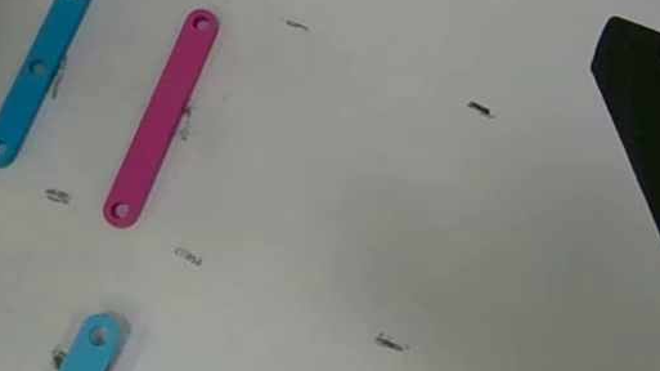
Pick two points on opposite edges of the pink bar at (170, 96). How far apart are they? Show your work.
Real size ≈ 13.0 cm
Opposite edges: (115, 226), (207, 11)
Apparent size = √((207 − 115)² + (226 − 11)²) = 234 px
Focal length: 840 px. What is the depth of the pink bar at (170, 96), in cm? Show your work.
Depth = focal length × real size / apparent size = 840 × 13.0 / 234 = 46.7 cm
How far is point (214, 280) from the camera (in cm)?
41.1
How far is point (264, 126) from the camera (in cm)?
44.1
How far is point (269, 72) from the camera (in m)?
0.455
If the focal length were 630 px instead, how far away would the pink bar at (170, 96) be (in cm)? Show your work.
Depth = focal length × real size / apparent size = 630 × 13.0 / 234 = 35.0 cm
